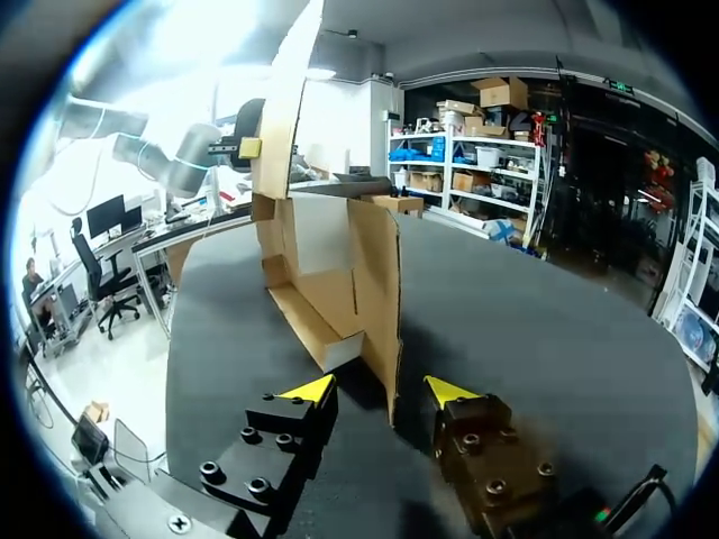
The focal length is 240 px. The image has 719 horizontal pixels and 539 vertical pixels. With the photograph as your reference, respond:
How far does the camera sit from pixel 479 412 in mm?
70

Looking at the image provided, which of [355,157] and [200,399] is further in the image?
[355,157]

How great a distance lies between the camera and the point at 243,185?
2.487 m

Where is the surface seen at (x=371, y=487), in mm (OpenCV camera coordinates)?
(-3, 125, 109)

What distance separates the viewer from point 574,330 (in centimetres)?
24.0

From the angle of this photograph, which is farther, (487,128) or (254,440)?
(487,128)

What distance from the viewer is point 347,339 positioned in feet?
0.607

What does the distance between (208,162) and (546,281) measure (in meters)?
0.745

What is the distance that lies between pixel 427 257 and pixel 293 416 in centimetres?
41.5

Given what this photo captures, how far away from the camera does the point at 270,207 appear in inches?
11.52

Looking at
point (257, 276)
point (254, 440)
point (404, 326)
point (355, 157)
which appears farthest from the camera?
point (355, 157)

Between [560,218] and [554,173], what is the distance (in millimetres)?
506

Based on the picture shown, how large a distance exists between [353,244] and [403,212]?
82.21 inches

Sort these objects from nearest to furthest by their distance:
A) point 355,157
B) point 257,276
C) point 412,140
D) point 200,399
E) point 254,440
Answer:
point 254,440 → point 200,399 → point 257,276 → point 412,140 → point 355,157

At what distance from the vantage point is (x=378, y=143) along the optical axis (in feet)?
10.793

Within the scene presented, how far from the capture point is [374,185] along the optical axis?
7.360 ft

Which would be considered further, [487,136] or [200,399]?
[487,136]

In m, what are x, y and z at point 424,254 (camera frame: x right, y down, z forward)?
(0.095, -0.068, 0.464)

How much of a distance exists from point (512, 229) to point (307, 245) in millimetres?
2558

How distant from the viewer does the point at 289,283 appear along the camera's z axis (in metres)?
0.339

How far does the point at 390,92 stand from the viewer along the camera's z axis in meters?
2.976

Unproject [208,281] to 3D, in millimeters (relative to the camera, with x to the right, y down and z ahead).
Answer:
(-305, -13, 349)

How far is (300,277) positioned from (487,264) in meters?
0.346
